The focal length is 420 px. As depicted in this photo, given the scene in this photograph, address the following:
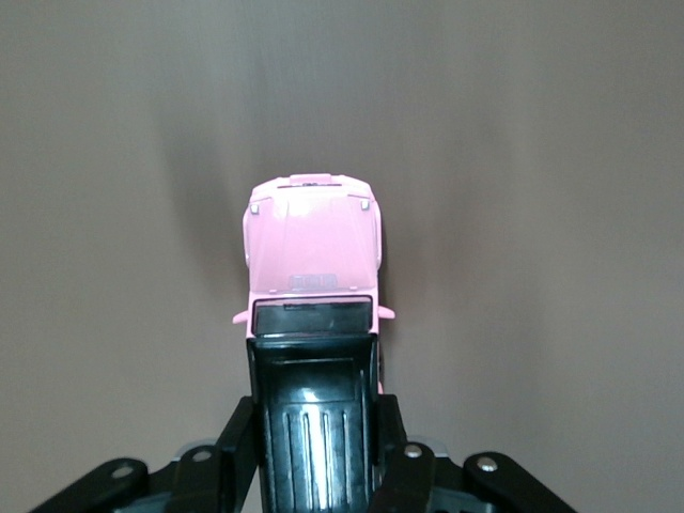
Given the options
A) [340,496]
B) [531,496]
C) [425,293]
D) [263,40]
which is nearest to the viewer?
[531,496]

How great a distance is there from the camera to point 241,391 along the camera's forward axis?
0.606ft

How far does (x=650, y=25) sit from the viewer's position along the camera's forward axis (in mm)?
160

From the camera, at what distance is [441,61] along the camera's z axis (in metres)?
0.16

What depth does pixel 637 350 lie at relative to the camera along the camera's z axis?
18.7 centimetres

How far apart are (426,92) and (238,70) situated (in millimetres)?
73

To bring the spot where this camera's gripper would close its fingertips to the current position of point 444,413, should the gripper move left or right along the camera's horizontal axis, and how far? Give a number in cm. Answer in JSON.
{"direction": "right", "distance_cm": 5.6}

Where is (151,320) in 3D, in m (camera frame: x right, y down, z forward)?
(-0.083, 0.025, 0.177)

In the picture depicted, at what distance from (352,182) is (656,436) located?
19.0 cm

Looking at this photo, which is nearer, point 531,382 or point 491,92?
point 491,92

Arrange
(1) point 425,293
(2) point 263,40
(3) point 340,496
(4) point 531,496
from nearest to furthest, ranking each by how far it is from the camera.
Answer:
(4) point 531,496 → (3) point 340,496 → (2) point 263,40 → (1) point 425,293

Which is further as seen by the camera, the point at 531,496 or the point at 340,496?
the point at 340,496

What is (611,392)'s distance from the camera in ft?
0.62

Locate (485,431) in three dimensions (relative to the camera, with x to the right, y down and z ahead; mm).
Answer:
(66, 79, 192)

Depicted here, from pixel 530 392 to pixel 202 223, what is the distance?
0.536ft

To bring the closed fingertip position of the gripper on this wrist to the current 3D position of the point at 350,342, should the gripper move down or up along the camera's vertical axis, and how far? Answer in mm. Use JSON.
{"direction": "up", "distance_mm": 37}

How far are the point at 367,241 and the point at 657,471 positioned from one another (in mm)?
189

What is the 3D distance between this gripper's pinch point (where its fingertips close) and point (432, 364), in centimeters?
5.6

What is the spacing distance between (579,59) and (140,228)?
0.617ft

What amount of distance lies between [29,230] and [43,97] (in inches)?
2.08

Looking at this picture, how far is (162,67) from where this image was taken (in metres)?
0.16

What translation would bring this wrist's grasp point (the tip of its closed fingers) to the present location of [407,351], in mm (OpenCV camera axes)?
(38, -22, 19)

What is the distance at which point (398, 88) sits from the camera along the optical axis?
0.529 feet

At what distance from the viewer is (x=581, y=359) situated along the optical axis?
0.612ft

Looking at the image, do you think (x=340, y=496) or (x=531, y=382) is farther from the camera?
(x=531, y=382)

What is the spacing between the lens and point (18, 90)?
0.16 metres

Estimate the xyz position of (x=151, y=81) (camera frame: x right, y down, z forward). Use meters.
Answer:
(-0.075, -0.069, 0.158)
